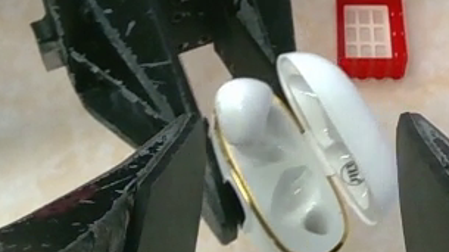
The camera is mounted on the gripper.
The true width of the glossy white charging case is 4.0 centimeters.
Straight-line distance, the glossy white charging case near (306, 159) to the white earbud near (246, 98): 2.3 centimeters.
